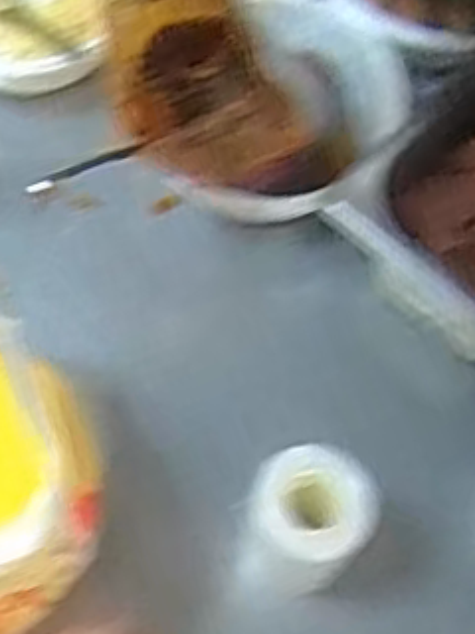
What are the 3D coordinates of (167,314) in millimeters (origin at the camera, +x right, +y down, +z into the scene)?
(-48, -3, 766)

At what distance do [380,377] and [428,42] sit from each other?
22.0 centimetres

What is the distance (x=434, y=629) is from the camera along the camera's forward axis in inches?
26.51

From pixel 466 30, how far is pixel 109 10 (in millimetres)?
234

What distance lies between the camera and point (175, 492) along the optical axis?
0.764 meters

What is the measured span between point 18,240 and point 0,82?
11.0cm

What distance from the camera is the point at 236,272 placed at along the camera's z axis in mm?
761

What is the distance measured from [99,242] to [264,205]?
0.129 meters

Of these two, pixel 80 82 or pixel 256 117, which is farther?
pixel 80 82

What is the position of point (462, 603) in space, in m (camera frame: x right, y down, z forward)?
(0.125, 0.160, 0.678)

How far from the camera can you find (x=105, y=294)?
76.1 centimetres

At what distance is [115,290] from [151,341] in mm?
42

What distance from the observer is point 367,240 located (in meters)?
0.664

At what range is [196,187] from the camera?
2.154 feet

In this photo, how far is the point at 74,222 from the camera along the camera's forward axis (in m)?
0.746

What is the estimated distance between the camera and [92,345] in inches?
30.15

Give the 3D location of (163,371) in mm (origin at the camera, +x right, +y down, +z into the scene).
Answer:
(-51, 36, 769)

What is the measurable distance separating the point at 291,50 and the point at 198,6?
110mm

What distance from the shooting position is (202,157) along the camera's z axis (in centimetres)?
61.8
